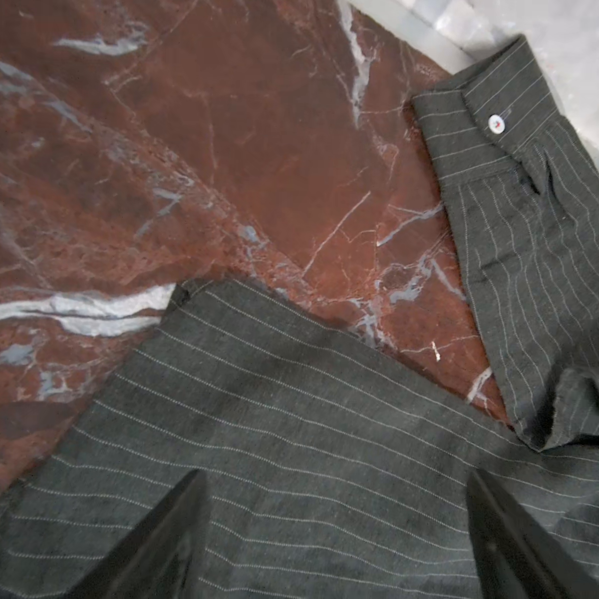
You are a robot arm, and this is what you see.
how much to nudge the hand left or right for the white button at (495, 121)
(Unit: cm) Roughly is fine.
right by 10 cm
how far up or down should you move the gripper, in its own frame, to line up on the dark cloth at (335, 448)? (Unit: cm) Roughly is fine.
down by 7 cm
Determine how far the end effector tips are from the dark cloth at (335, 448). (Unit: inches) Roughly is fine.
4 in
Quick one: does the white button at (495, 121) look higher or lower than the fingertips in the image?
higher
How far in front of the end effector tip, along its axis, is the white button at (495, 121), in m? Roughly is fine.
0.18 m
